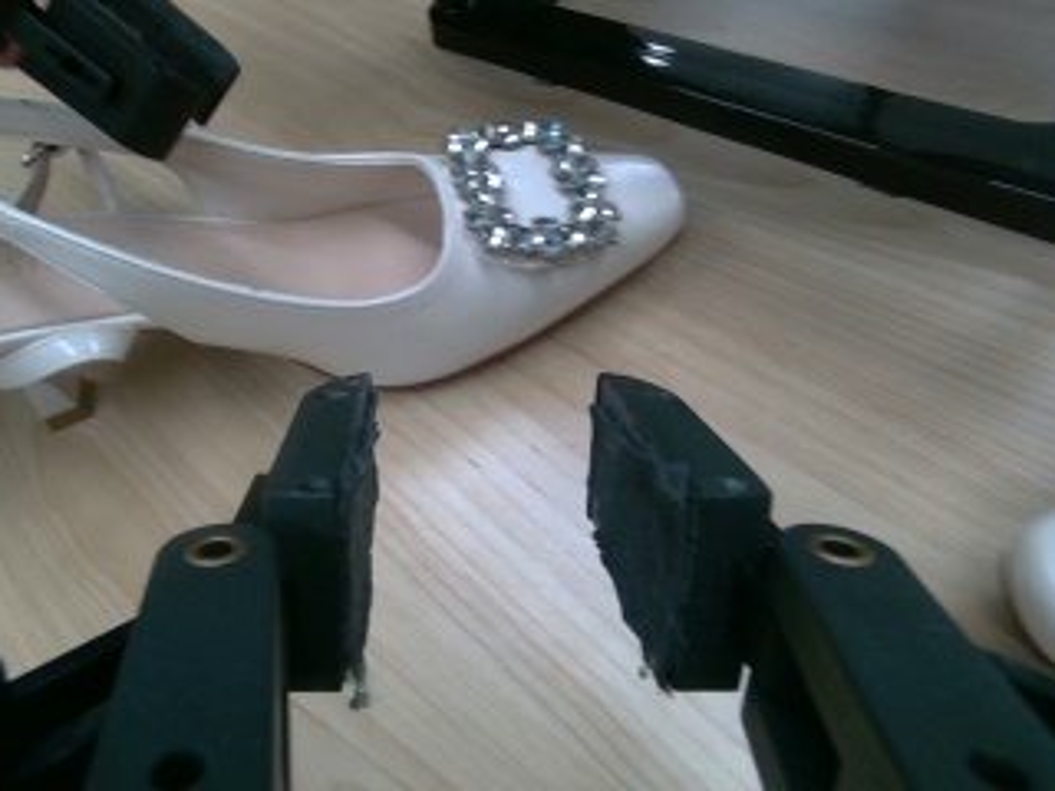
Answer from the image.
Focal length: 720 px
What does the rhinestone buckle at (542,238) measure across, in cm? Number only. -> 3.9
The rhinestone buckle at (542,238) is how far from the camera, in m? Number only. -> 0.189
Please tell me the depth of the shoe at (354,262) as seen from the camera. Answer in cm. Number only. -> 23.0
